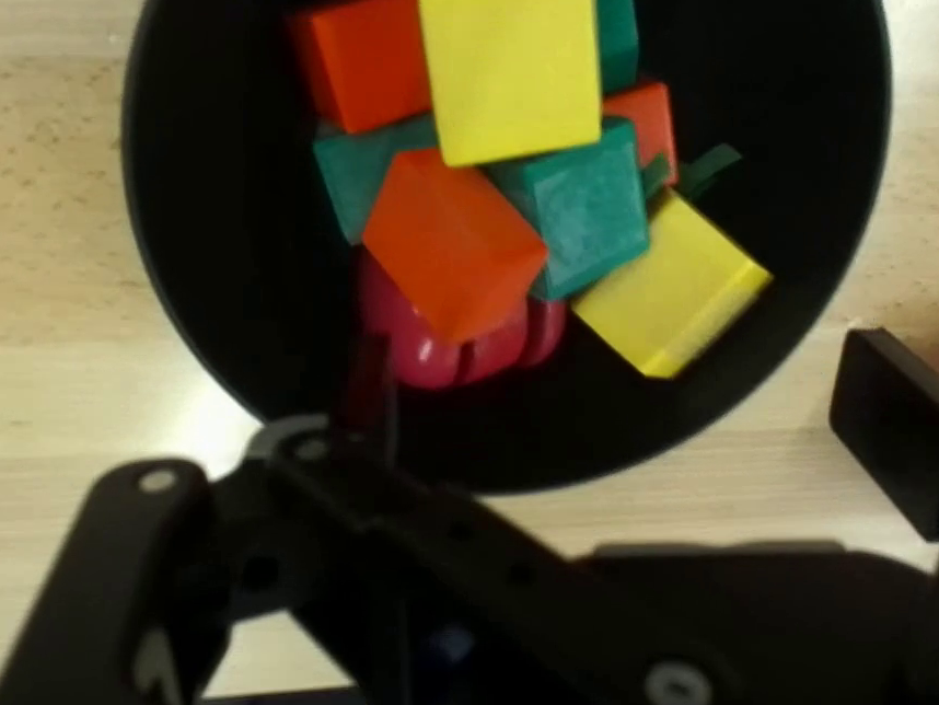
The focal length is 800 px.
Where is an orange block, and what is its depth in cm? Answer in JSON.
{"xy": [450, 246], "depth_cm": 17.4}
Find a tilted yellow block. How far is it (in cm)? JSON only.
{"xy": [668, 284], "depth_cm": 20.7}
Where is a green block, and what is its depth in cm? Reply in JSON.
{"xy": [592, 208], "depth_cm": 18.3}
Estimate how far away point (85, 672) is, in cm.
7.5
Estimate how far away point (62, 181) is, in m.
0.226
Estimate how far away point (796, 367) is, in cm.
29.4
